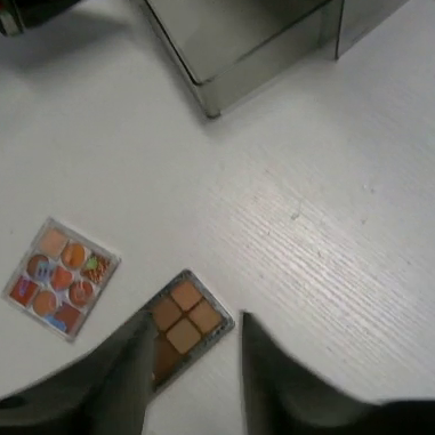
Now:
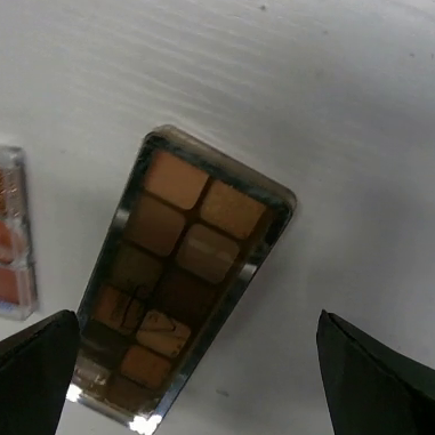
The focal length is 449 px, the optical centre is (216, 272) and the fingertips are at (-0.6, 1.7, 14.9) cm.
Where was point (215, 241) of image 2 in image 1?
[190, 330]
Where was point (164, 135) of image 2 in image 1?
[190, 272]
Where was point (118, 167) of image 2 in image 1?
[158, 283]
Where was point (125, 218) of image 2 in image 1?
[152, 304]
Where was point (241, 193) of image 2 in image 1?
[212, 309]
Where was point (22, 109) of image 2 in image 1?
[133, 244]
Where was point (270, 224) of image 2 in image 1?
[219, 327]
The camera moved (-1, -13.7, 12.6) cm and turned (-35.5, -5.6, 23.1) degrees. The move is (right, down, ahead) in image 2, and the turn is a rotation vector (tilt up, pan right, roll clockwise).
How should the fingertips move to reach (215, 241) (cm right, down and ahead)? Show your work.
Match in image 1: (190, 330)
Lens distortion: small
Without the rotation = (190, 330) rotated by (35.5, 5.6, -23.1) degrees = (200, 37)
Shift in y = 37 − 241 = -204 px
Pixels from centre = 37 − 272 = -235 px
Depth = (focal length × move down − pixels from centre × move ahead) / shift = (449 × (-13.7) − (-235) × 12.6) / (-204) = (-6151.3 − (-2961)) / (-204) = -3190.3 / (-204) = 15.6 cm
Right of the camera = (x − centre x) × depth / focal length = (215 − 216) × 15.6 / 449 = 0.0 cm
Down from the camera = (y − centre y) × depth / focal length = (241 − 272) × 15.6 / 449 = -1.1 cm
Offset = (right, down, depth) − fingertips = (0.0, -1.1, 15.6) − (-0.6, 1.7, 14.9) = (0.6, -2.8, 0.7) cm
Would the fingertips close on that exact spot? no
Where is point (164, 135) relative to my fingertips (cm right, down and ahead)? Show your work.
Match in image 1: (190, 272)
Lens distortion: small
Without the rotation = (190, 272) rotated by (35.5, 5.6, -23.1) degrees = (171, -35)
Shift in y = -35 − 135 = -170 px
Pixels from centre = -35 − 272 = -307 px
Depth = (focal length × move down − pixels from centre × move ahead) / shift = (449 × (-13.7) − (-307) × 12.6) / (-170) = (-6151.3 − (-3868.2)) / (-170) = -2283.1 / (-170) = 13.4 cm
Right of the camera = (x − centre x) × depth / focal length = (164 − 216) × 13.4 / 449 = -1.6 cm
Down from the camera = (y − centre y) × depth / focal length = (135 − 272) × 13.4 / 449 = -4.1 cm
Offset = (right, down, depth) − fingertips = (-1.6, -4.1, 13.4) − (-0.6, 1.7, 14.9) = (-1.0, -5.8, -1.5) cm
Would the fingertips close on that exact spot? no
